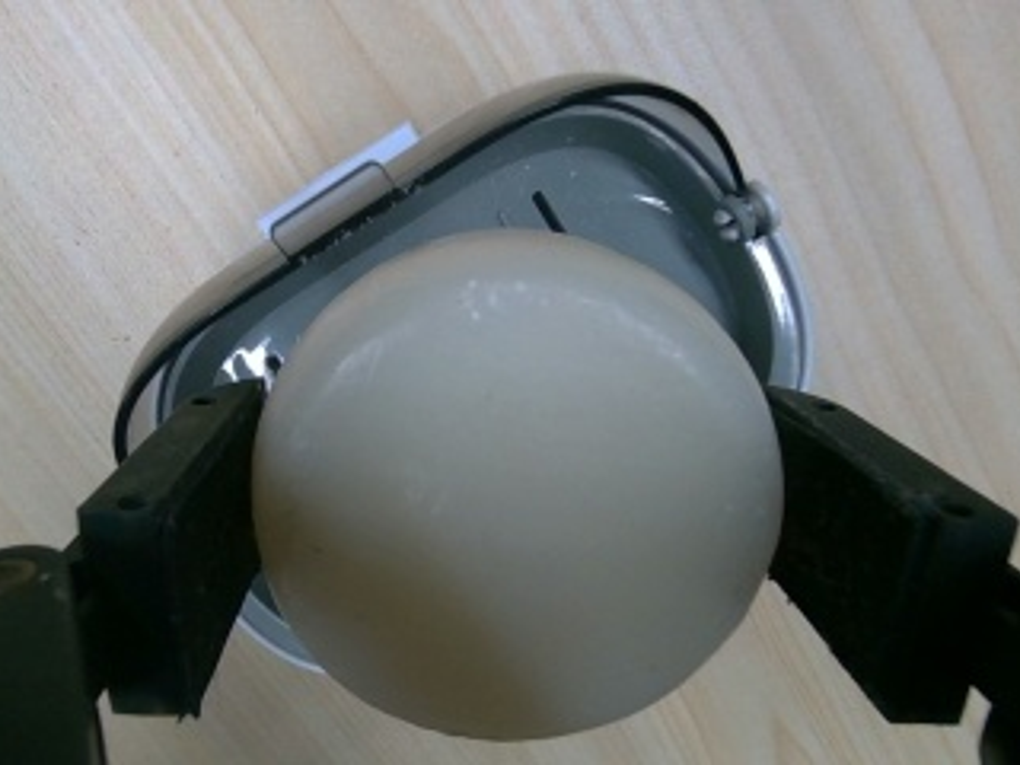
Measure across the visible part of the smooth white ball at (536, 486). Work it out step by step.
Real size ≈ 6.3 cm
Edge pixels: (256, 486), (779, 486)
Size in the image = 779 − 256 = 523 px
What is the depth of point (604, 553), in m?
0.079
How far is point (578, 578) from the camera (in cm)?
8.0
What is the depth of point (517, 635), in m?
0.082
